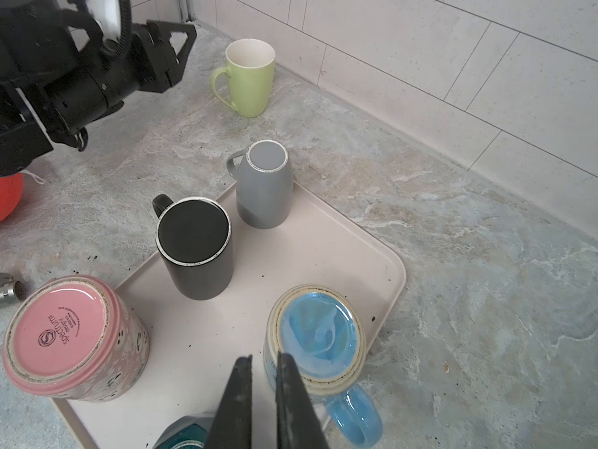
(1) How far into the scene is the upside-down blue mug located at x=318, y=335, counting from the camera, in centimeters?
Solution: about 24.9 cm
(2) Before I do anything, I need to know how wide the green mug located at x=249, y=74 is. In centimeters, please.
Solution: about 9.1 cm
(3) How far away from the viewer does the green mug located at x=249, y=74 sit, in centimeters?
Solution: about 48.8 cm
